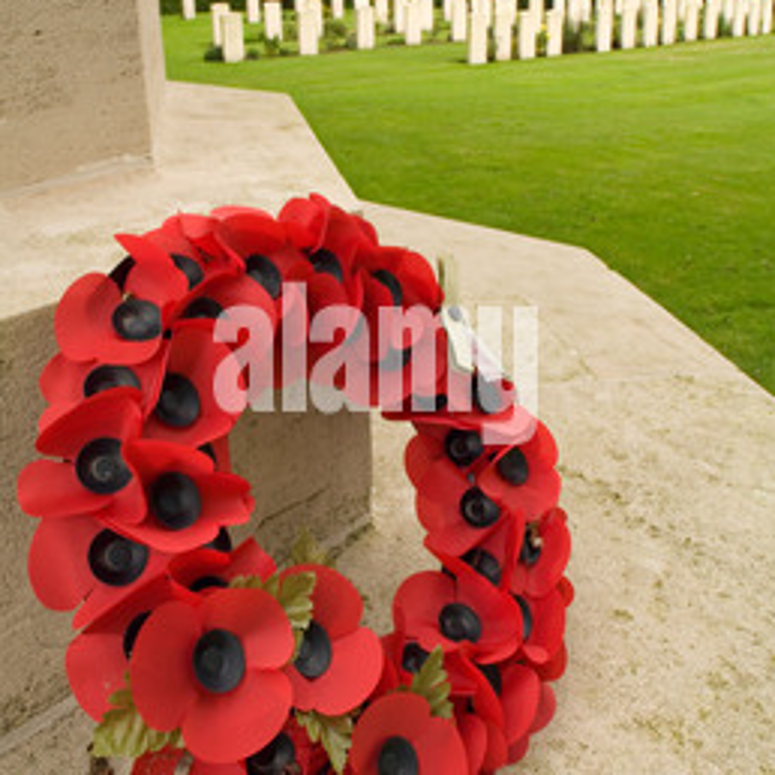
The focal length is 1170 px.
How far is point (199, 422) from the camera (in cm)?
72.8
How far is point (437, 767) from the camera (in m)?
0.72
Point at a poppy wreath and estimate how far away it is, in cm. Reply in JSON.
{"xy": [247, 617], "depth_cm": 67.0}
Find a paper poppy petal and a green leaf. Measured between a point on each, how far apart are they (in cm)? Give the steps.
Paper poppy petal: at (166, 665), depth ≈ 65.4 cm
Green leaf: at (127, 731), depth ≈ 65.9 cm
Gap across the image ≈ 4.5 cm
Depth gap = 65.9 − 65.4 = 0.5 cm
Straight-line distance = √(gap across the image² + depth gap²) = √(4.5² + 0.5²) = 4.5 cm
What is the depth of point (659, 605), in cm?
100.7
